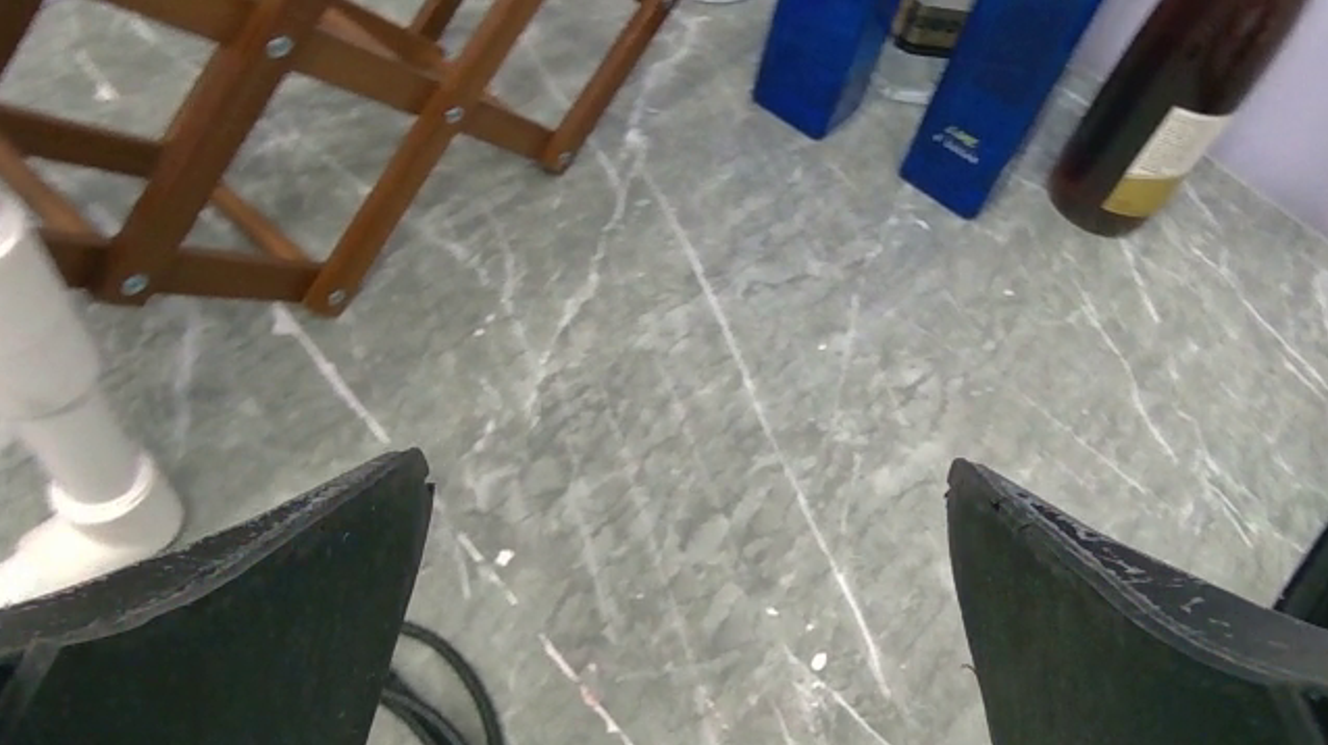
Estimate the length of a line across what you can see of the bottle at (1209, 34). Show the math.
True size: about 6.9 cm
Opposite edges: (1160, 0), (1263, 71)
Size in the image = sqrt((1263 - 1160)^2 + (71 - 0)^2) = 125 px
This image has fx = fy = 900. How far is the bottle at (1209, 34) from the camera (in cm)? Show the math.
Depth = focal length * true size / size in the image = 900 * 6.9 / 125 = 49.7 cm
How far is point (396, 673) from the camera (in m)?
0.349
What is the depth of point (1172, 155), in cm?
53.1
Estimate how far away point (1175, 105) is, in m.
0.509
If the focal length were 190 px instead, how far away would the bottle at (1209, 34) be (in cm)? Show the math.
Depth = focal length * true size / size in the image = 190 * 6.9 / 125 = 10.5 cm
